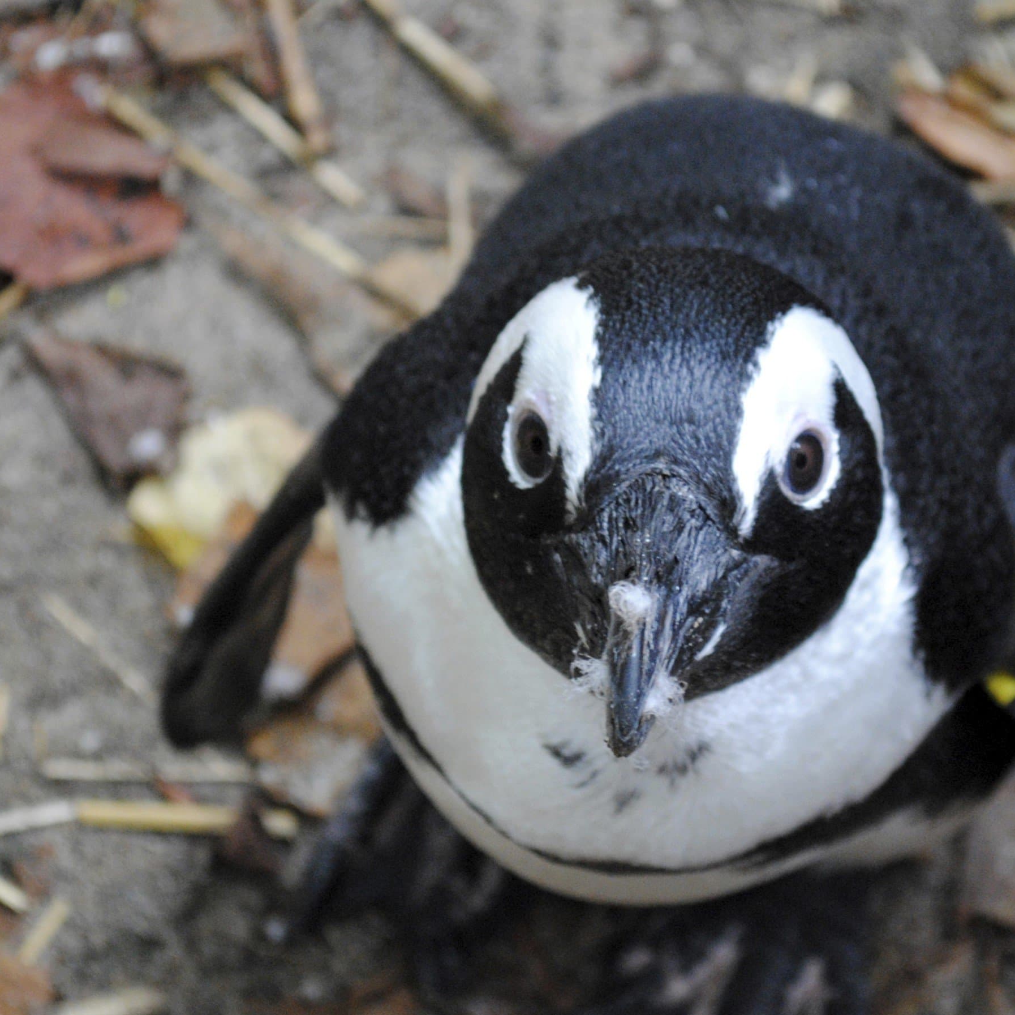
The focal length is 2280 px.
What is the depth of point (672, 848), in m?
0.59
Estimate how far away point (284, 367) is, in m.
0.84
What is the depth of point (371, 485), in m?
0.61
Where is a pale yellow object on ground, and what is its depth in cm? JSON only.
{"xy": [216, 480], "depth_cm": 80.9}
